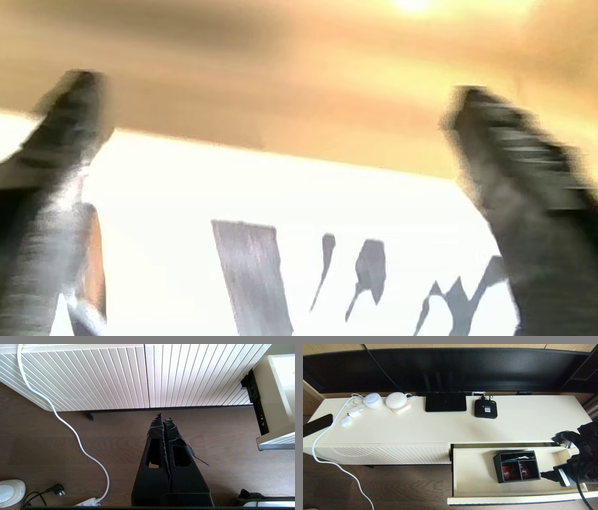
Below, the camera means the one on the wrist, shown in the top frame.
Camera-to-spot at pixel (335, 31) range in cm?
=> 32.5cm
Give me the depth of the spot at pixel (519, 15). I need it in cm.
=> 34.0cm
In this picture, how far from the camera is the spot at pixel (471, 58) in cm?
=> 35.1cm
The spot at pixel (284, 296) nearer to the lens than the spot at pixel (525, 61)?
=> no
